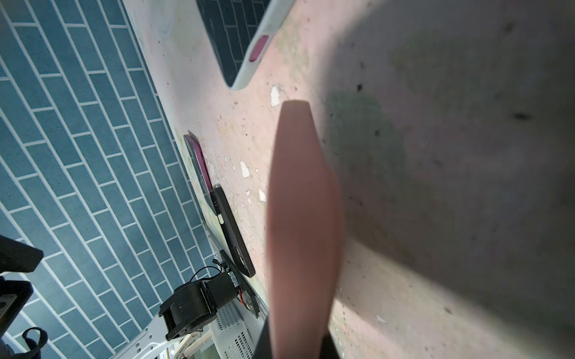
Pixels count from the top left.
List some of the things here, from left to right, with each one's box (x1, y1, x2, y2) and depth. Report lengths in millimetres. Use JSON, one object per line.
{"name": "white-framed smartphone", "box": [196, 0, 295, 90], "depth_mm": 111}
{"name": "black plastic part", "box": [210, 186, 255, 278], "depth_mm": 361}

